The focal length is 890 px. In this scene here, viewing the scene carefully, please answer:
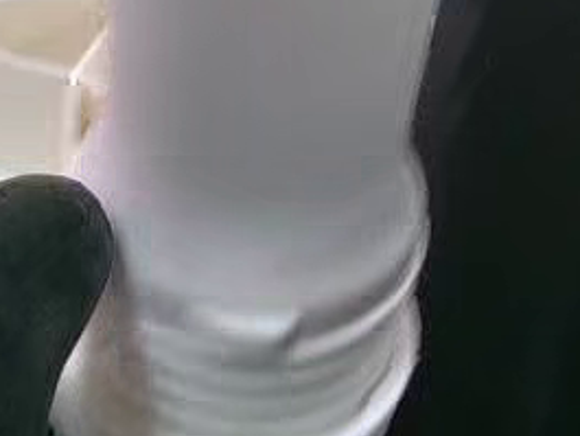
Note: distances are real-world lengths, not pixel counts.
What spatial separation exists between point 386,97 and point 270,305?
26 millimetres

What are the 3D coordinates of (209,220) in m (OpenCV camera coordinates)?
(-0.009, 0.000, 0.095)

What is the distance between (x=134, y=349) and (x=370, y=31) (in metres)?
0.046

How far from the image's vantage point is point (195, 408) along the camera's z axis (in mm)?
106

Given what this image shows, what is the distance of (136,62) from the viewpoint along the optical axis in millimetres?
87

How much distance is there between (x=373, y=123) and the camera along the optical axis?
9.3 centimetres

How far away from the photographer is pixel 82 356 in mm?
106

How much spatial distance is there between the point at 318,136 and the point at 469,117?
12.9 cm

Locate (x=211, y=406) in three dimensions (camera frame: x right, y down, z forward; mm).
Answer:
(-9, 21, 106)

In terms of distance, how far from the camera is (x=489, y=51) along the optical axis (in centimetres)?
23.6

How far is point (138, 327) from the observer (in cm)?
10.1

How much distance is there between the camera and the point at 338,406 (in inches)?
4.53

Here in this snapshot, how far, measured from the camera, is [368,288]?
0.348ft

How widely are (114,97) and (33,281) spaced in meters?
0.024

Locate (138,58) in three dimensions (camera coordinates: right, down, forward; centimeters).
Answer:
(-1.5, -1.6, 8.6)

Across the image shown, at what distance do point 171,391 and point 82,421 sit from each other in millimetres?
15

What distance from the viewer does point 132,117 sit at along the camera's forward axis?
0.299ft
